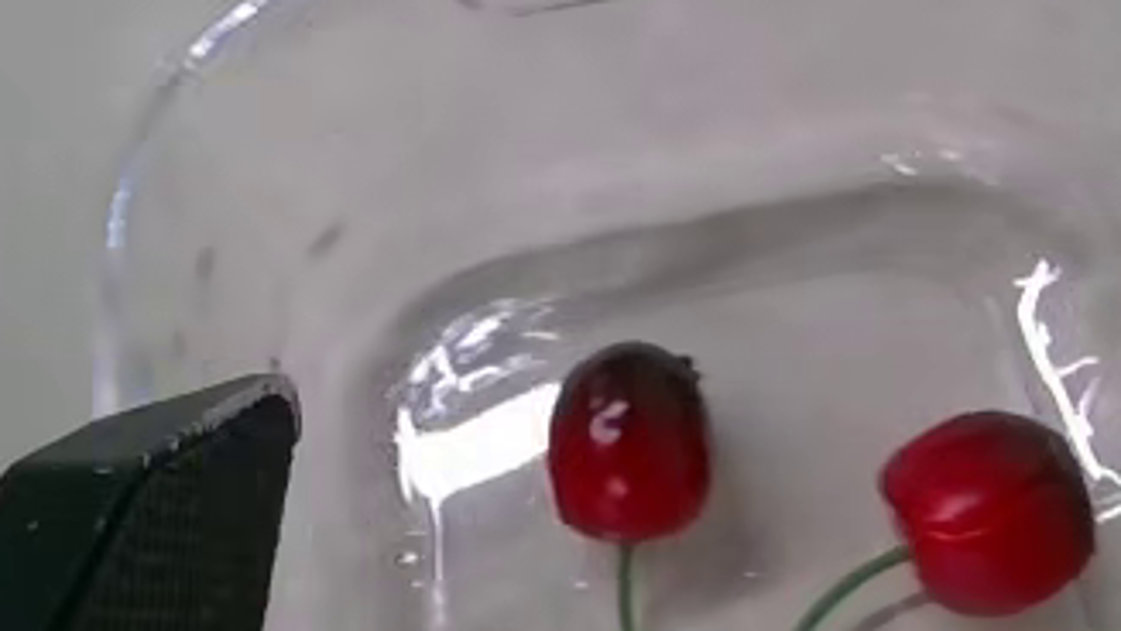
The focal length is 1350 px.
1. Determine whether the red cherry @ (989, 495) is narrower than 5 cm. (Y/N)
Y.
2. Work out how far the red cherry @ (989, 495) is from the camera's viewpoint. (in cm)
19.3 cm.
